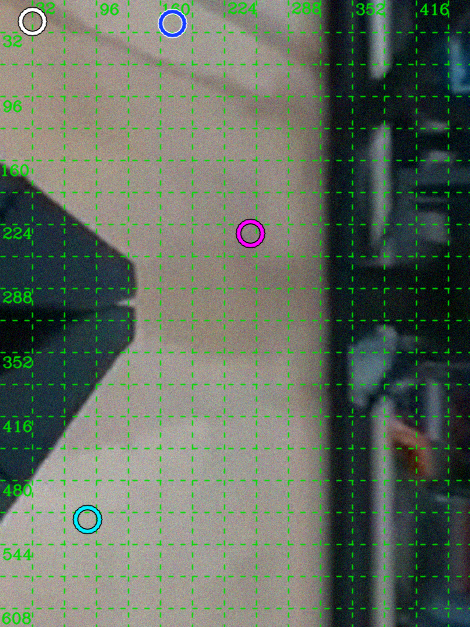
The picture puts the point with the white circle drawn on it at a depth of 37 centimeters.
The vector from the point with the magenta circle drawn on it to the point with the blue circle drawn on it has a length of 15 centimeters.
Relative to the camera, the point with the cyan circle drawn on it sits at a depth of 42 centimeters.
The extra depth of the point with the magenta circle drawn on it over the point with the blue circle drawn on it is 10 centimeters.
